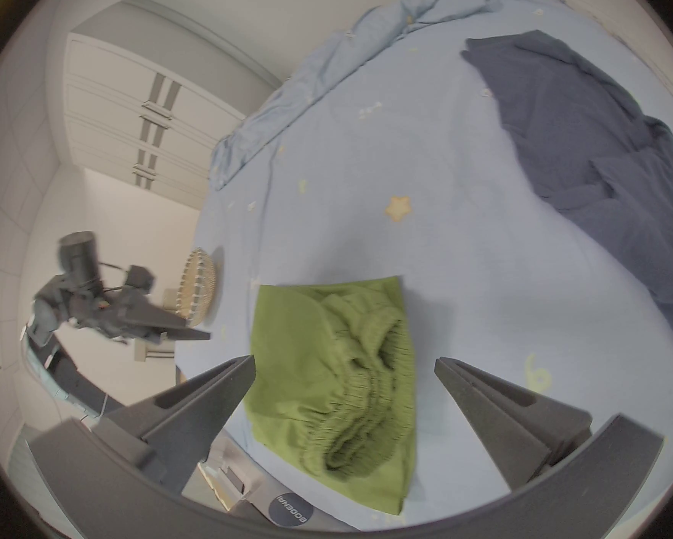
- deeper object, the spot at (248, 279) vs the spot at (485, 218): The spot at (248, 279)
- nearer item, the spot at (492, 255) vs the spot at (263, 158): The spot at (492, 255)
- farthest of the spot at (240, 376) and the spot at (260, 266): The spot at (260, 266)
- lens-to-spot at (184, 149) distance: 116.2 cm
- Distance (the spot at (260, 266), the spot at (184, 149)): 157.7 cm
